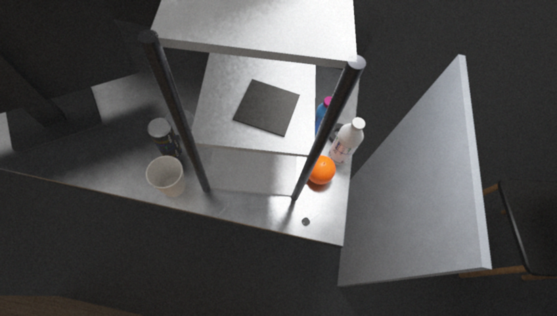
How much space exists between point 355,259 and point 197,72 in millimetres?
1064

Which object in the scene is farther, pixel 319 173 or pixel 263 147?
pixel 319 173

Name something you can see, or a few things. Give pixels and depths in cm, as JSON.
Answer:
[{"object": "bottle", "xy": [347, 141], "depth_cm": 71.4}, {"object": "cup", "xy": [166, 176], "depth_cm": 74.2}, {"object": "tile", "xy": [267, 108], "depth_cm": 57.4}, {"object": "can", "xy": [164, 137], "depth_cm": 67.6}]

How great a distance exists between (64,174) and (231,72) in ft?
1.70

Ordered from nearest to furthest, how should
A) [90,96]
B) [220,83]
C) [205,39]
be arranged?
[205,39] → [220,83] → [90,96]

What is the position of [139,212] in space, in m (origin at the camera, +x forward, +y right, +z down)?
(1.615, -0.779, 0.308)

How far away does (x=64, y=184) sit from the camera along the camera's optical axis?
2.403 feet

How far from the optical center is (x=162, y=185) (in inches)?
29.09

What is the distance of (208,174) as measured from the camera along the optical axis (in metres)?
0.76

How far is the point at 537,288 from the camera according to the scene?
1640mm

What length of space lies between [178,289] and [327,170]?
1.16 m

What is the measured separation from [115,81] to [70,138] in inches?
8.41

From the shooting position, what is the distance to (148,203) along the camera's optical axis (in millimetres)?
730

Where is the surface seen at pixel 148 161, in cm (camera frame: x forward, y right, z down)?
(77.5, -35.1, 1.0)

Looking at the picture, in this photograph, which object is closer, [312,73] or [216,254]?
[312,73]

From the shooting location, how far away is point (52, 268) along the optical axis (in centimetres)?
145.4

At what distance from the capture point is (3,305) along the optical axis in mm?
914

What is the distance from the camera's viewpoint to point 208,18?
0.34 m
